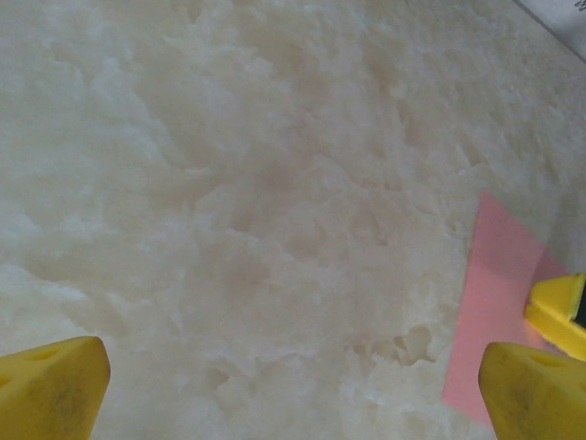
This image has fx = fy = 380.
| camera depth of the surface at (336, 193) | 25.7 centimetres |
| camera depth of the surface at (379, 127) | 29.3 centimetres |
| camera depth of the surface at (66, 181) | 17.0 centimetres |
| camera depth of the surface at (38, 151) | 16.6 centimetres |
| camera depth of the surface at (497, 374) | 8.7 centimetres |
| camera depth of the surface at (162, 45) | 20.8 centimetres |
